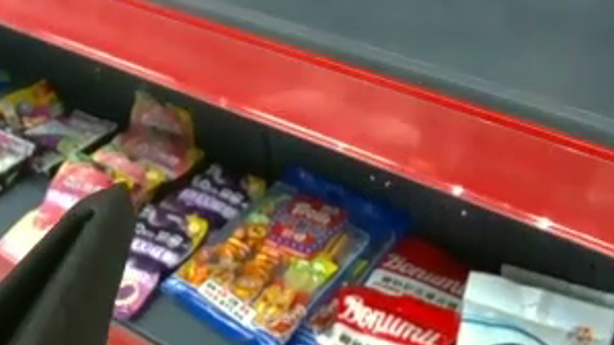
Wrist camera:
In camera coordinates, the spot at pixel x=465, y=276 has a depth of 29 inches.
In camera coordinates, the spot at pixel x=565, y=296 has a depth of 27 inches.
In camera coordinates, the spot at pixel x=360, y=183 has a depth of 32 inches.
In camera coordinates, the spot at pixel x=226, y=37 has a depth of 14 inches.
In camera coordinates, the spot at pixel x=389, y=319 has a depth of 26 inches.
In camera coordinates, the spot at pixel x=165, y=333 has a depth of 28 inches.
